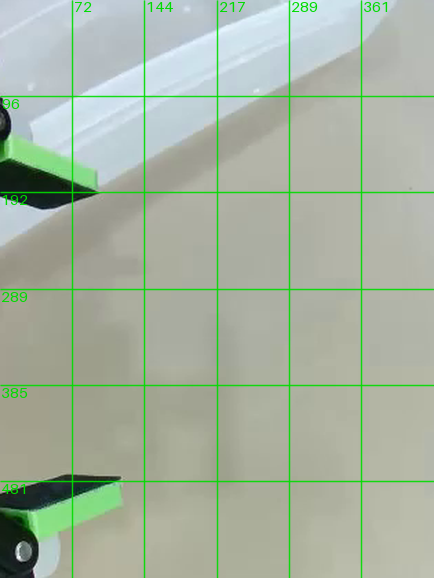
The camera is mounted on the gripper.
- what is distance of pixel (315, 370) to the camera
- Approx. 0.252 m.
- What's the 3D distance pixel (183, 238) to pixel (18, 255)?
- Approx. 0.089 m.
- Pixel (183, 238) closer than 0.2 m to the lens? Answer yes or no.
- No.
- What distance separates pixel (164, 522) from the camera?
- Approx. 0.229 m.
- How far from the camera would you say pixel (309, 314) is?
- Approx. 0.259 m.
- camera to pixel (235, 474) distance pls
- Approx. 0.237 m.
